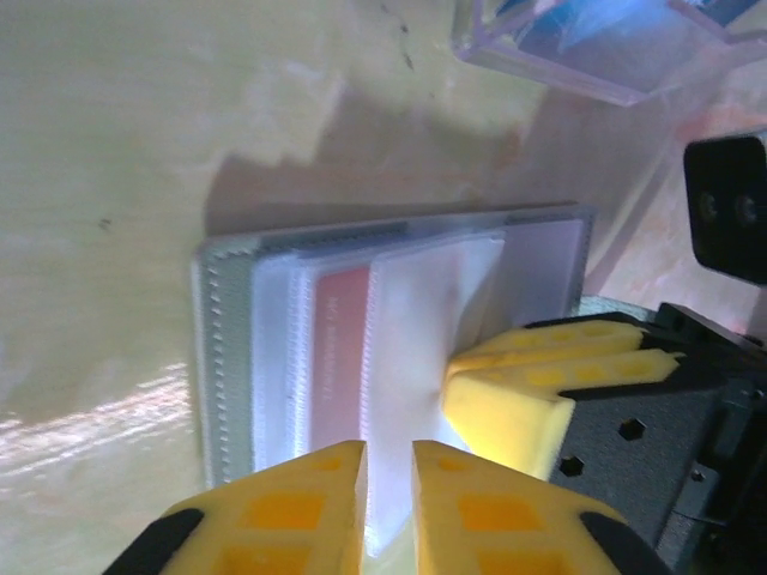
Operator: How much farther forward along the gripper's pointing direction is the red credit card than the fingertips?
Robot: About 1.0 inches.
Operator: How do I reposition the tool tip sideways and up or down so it's aimed at the red credit card?
Robot: Left 0.5 inches; up 0.1 inches.
